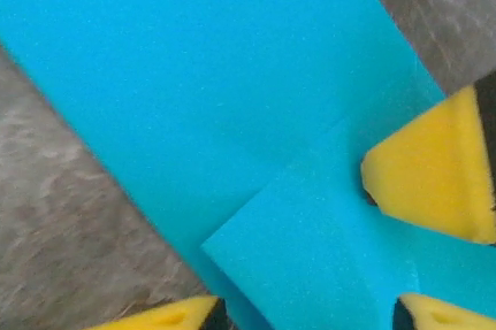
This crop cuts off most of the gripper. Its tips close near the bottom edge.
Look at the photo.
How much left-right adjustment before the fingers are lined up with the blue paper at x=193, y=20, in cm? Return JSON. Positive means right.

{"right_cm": -2.8}

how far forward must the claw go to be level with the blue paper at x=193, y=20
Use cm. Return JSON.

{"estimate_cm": 4.8}

